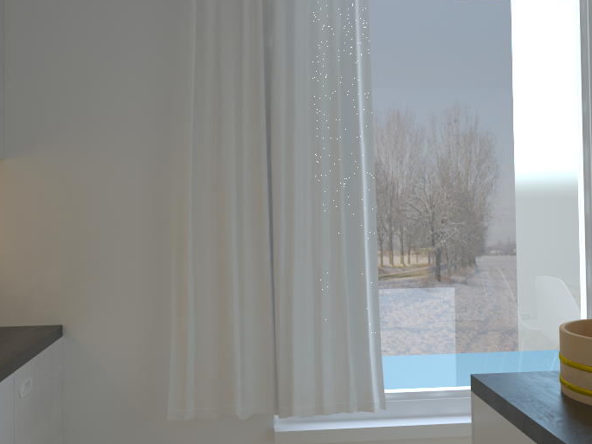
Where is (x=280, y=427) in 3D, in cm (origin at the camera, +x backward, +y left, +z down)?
(-288, 5, 76)

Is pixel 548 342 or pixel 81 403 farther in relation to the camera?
pixel 548 342

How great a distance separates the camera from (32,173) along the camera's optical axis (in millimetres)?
2802

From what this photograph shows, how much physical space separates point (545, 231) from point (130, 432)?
177cm

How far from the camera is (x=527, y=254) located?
3042 millimetres

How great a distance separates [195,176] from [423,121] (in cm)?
92

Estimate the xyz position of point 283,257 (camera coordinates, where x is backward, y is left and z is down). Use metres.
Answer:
(-2.76, 0.04, 0.13)

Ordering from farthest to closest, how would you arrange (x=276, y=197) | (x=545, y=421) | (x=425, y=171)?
(x=425, y=171) > (x=276, y=197) > (x=545, y=421)

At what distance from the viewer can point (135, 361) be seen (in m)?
2.84

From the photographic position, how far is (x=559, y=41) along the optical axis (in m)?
3.03

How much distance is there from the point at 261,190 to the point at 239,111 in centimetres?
30

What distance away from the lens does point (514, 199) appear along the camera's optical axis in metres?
3.03

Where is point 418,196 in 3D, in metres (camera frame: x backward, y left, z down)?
(-3.00, -0.48, -0.10)

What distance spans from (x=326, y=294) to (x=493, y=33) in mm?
1246

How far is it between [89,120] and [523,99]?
168 cm

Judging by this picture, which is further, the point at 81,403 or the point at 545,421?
the point at 81,403

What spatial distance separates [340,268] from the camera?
279cm

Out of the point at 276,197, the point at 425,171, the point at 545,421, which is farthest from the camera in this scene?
the point at 425,171

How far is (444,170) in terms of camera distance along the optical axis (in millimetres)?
3008

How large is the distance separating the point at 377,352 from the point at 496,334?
1.71 ft

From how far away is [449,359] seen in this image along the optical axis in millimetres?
3026

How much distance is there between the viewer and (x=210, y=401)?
9.11 feet

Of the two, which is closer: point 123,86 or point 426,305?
point 123,86
